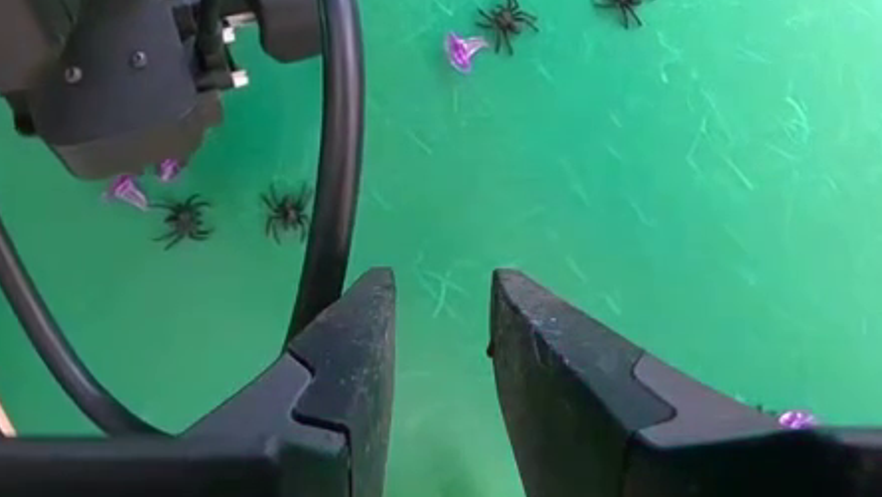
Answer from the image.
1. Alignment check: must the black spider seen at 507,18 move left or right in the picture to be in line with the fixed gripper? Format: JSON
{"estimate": "left"}
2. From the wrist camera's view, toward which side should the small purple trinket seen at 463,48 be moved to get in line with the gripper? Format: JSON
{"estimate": "left"}
